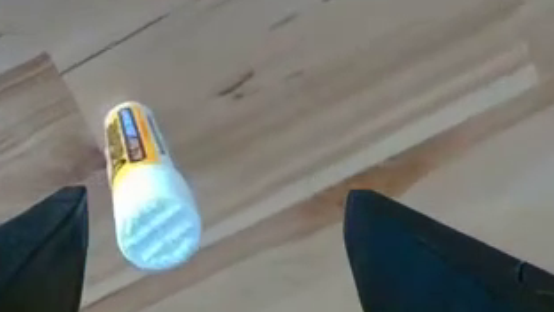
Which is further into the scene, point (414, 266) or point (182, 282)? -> point (182, 282)
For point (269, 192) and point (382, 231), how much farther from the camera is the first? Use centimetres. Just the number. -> 11.4
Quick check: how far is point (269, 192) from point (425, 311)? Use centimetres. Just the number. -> 12.6
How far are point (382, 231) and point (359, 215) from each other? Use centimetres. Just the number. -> 0.9
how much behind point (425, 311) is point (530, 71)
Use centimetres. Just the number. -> 13.9
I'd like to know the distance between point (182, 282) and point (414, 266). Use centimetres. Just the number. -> 14.0
